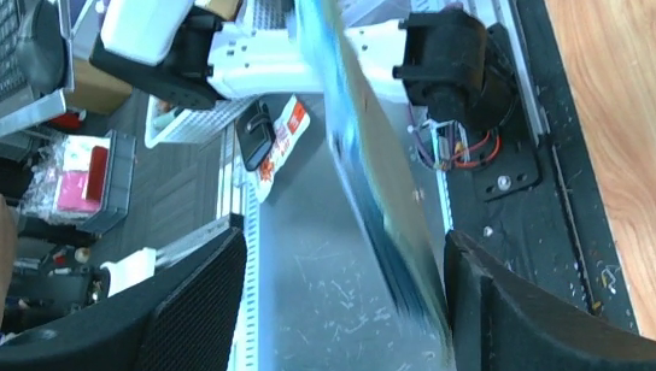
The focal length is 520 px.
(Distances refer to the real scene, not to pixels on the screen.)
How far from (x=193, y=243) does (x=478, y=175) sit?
0.548m

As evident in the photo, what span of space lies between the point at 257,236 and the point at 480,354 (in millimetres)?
729

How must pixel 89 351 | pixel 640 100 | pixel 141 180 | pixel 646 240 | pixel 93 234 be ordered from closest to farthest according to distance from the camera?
pixel 89 351
pixel 646 240
pixel 640 100
pixel 141 180
pixel 93 234

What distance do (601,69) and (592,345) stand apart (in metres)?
0.478

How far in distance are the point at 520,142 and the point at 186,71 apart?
332mm

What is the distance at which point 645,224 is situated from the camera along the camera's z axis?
0.404m

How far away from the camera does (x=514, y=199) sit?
1.633ft

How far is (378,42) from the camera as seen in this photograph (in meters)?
0.456

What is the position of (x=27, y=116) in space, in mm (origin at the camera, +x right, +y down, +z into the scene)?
(-349, -81, 627)

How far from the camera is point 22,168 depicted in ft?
13.919

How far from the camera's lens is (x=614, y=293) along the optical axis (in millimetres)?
414

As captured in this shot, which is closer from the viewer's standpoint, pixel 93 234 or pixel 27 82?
pixel 27 82

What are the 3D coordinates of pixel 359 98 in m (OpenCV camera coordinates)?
(0.007, -0.018, 0.105)

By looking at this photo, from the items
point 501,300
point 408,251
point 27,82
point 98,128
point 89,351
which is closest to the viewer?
point 89,351

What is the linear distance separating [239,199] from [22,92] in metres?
0.356

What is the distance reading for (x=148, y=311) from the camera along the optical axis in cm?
8.8

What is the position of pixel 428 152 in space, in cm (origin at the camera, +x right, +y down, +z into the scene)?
(11.8, -3.9, 59.9)

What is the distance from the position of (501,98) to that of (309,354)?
1.267 ft

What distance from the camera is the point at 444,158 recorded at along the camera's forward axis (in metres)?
0.577

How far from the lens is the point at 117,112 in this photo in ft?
13.723

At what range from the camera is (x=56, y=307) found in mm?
938

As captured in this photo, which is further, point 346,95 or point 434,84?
point 434,84
